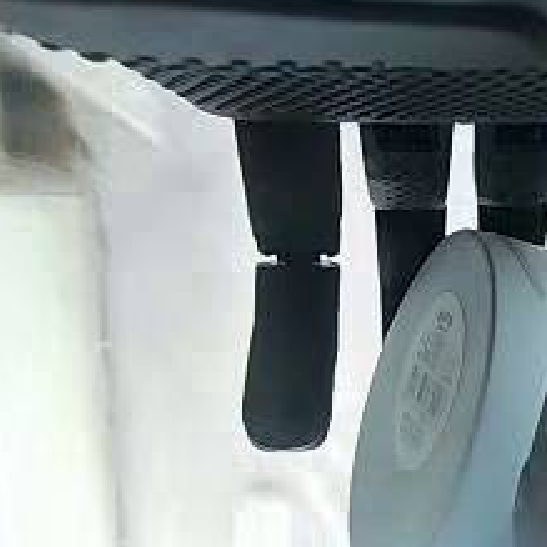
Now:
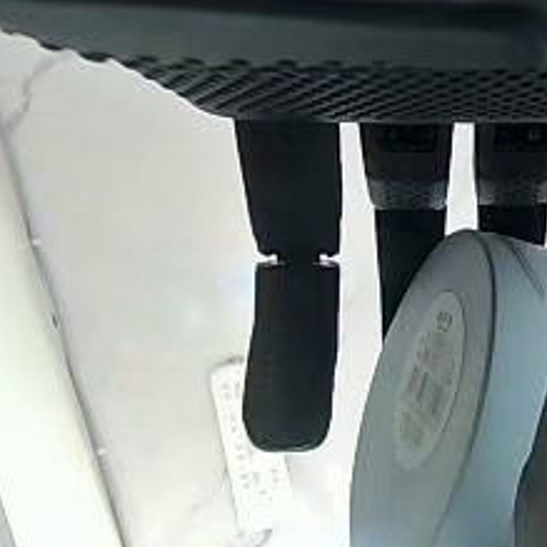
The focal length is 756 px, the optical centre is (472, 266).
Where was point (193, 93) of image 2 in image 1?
on the gripper
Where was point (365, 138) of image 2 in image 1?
on the gripper
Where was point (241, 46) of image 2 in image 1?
on the gripper
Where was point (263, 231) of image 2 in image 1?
on the gripper
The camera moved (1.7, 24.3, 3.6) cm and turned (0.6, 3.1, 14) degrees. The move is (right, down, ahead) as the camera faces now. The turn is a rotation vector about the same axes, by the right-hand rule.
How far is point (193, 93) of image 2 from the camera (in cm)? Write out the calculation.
Same point in image 1: it moves with the camera, so can't triangulate
Depth ≈ 9.9 cm
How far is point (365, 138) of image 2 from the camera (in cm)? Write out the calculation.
Same point in image 1: it moves with the camera, so can't triangulate
Depth ≈ 14.9 cm
